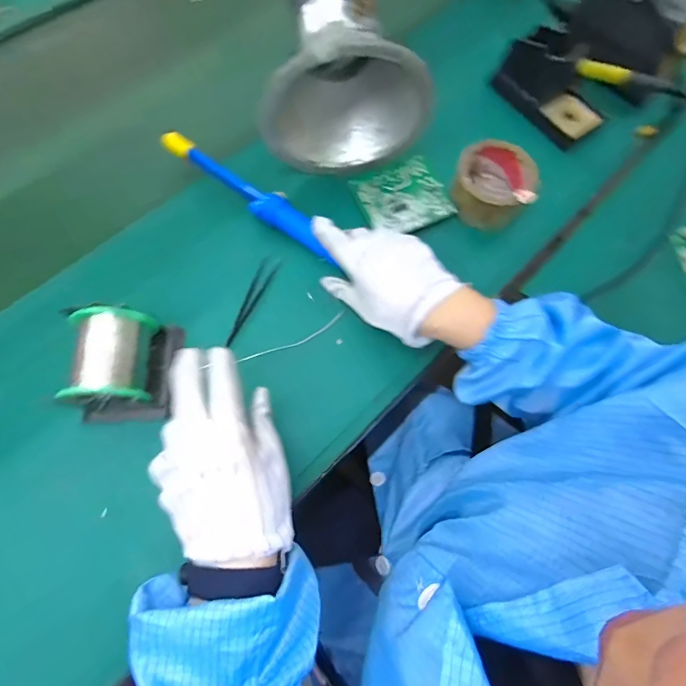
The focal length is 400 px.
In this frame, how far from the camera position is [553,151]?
1.774 ft

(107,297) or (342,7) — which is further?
(107,297)

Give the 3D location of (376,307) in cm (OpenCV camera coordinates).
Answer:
(3.1, -3.4, 38.0)

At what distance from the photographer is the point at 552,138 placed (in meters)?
0.541

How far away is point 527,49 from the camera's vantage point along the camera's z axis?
52.2cm

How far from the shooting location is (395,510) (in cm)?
49.0

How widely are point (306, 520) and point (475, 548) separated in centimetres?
41.9

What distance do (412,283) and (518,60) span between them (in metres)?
0.403

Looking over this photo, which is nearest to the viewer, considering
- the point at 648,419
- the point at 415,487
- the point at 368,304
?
the point at 648,419

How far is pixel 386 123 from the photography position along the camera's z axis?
1.488 ft

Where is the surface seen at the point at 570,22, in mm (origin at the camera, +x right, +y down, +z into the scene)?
(312, -440, 554)

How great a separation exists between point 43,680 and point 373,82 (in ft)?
2.261

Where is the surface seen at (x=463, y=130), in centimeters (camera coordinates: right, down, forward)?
(18.5, -32.5, 61.9)

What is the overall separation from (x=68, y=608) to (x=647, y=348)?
609mm

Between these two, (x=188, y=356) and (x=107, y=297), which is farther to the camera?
(x=107, y=297)

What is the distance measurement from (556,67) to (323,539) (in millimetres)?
740

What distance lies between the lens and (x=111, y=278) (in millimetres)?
473

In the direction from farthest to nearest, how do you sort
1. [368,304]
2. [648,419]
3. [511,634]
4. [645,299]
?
[645,299] > [368,304] > [648,419] > [511,634]

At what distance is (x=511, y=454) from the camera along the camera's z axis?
0.325 meters

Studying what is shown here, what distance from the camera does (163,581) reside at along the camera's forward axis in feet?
0.969

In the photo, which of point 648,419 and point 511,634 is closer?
point 511,634

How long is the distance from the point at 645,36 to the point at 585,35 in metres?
0.077

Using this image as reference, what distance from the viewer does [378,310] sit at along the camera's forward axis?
380mm
